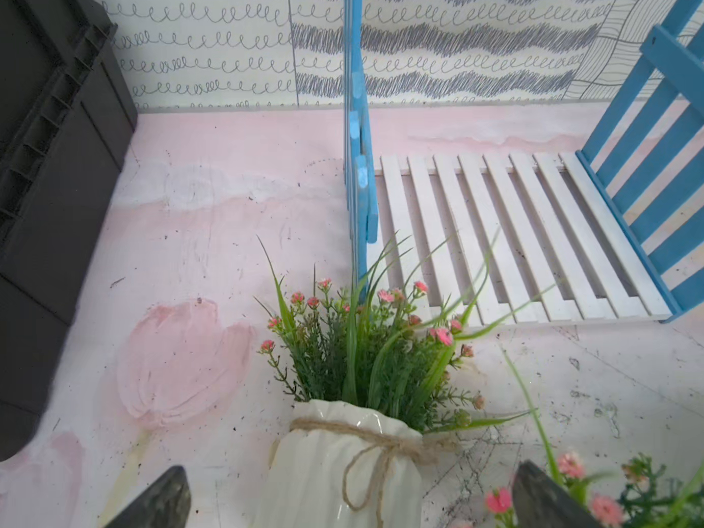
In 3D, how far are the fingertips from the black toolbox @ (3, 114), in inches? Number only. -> 13.0
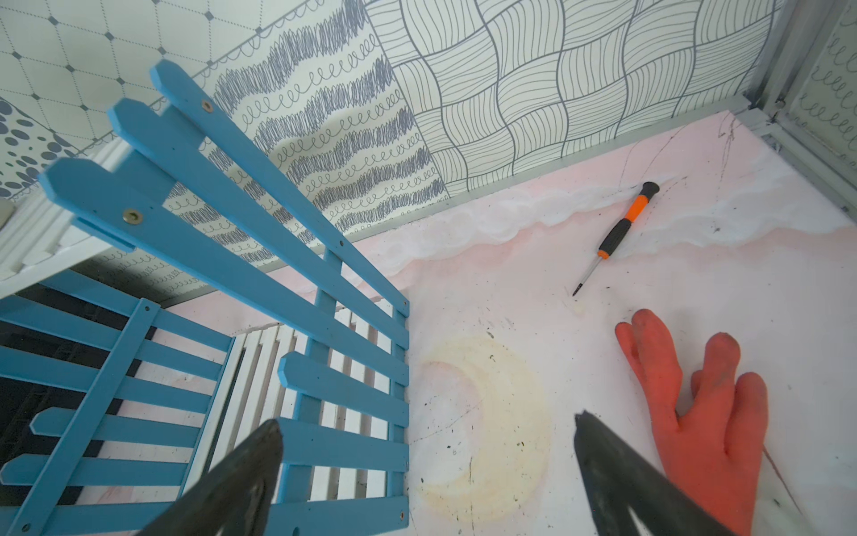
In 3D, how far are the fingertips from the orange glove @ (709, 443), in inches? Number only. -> 8.6
